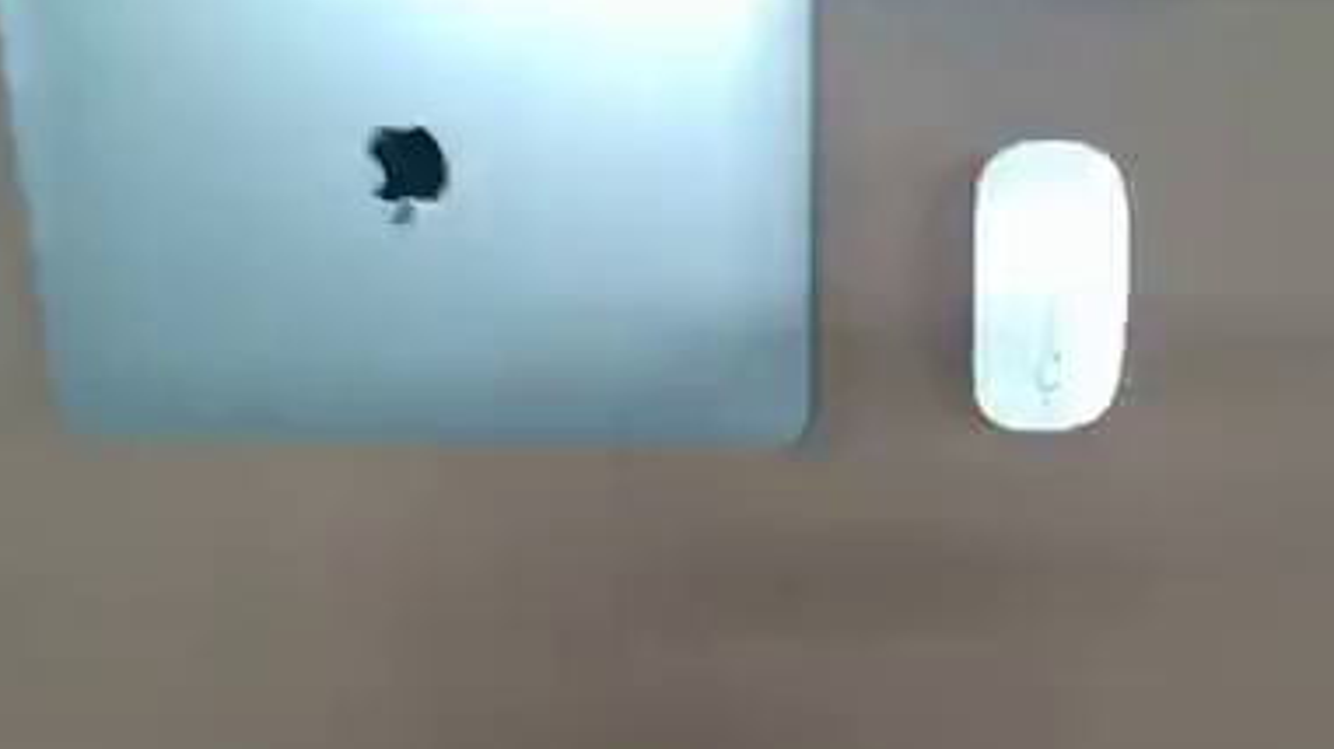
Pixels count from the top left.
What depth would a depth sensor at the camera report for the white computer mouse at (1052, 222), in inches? 20.4 inches
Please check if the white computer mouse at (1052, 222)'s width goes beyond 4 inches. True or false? false
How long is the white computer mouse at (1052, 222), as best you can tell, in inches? 4.4 inches
